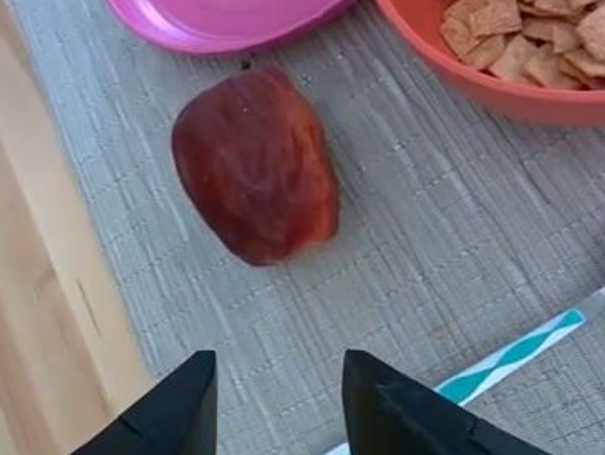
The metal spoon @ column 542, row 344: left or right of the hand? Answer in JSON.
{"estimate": "right"}
